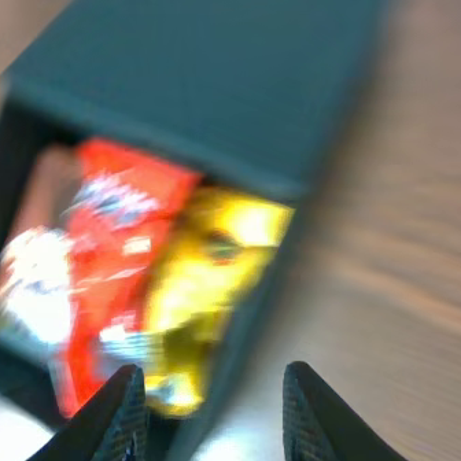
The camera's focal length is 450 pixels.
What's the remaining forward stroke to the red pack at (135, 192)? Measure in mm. approximately 191 mm
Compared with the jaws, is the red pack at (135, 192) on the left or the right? left
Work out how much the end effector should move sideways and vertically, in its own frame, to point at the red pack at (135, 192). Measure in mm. left by 47 mm and down by 21 mm
